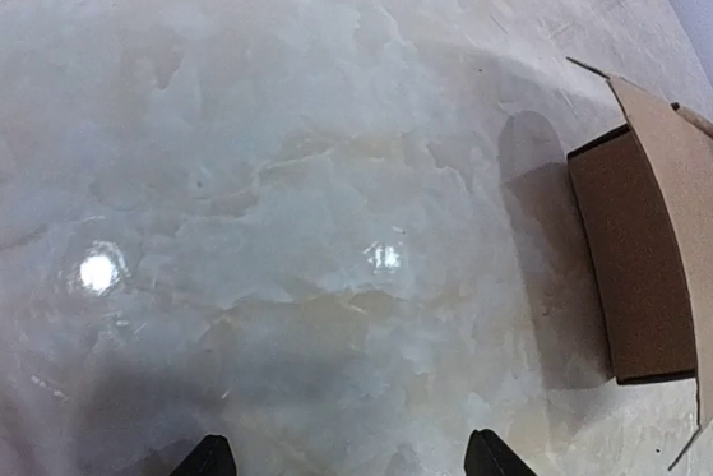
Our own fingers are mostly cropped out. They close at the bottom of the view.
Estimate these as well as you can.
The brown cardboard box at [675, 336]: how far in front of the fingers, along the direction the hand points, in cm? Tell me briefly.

About 4.4 cm.

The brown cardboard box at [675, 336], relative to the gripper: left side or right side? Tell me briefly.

Hmm, right.

